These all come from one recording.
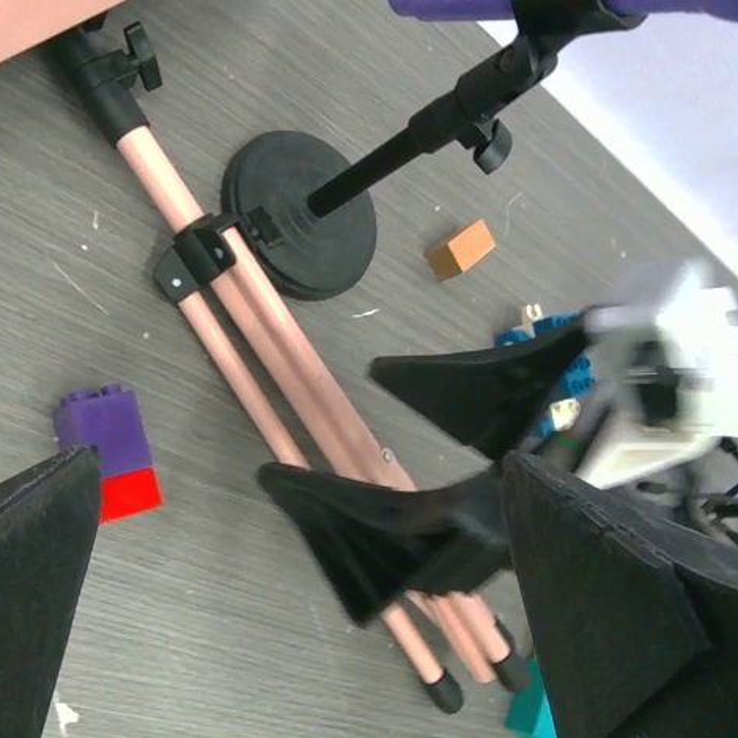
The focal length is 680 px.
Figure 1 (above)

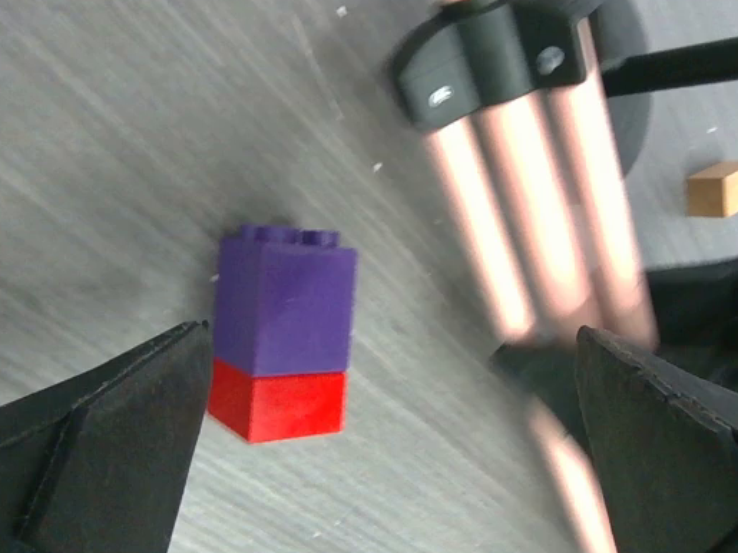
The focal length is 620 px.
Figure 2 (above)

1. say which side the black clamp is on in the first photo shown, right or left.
Left
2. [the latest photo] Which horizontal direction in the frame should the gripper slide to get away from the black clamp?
Left
